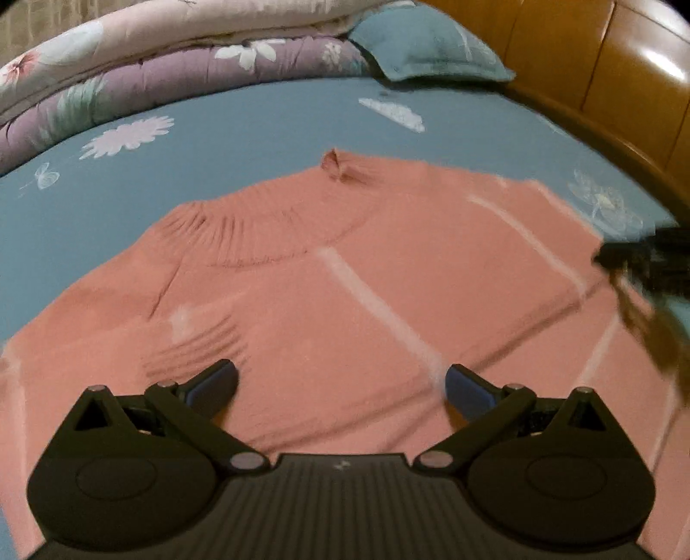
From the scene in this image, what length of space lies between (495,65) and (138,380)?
37.18 inches

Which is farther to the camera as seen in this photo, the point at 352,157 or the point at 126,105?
the point at 126,105

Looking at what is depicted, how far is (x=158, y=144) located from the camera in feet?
1.034

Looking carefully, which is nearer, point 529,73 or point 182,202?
point 182,202

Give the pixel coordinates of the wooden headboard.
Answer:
(625, 86)

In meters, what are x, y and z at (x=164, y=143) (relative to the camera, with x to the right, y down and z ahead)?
(-0.216, -0.180, 0.317)

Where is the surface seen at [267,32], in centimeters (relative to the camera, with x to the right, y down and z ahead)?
(-14.9, -51.5, 47.2)

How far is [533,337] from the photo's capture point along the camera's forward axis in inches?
6.84

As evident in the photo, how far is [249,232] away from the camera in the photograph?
0.693ft

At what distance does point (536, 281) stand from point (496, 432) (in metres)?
0.157

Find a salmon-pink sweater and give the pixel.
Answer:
[345,275]

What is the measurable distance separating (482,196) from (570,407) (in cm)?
24.4

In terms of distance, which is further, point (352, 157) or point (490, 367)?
point (352, 157)

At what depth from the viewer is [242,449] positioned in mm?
64

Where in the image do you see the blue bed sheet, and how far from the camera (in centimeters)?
(258, 129), 34.8 centimeters

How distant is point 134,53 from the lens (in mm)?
354

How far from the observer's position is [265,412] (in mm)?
127

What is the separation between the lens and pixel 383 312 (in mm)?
166

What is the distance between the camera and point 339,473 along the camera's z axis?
0.057 m

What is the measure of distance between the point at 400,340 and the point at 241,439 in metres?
0.088
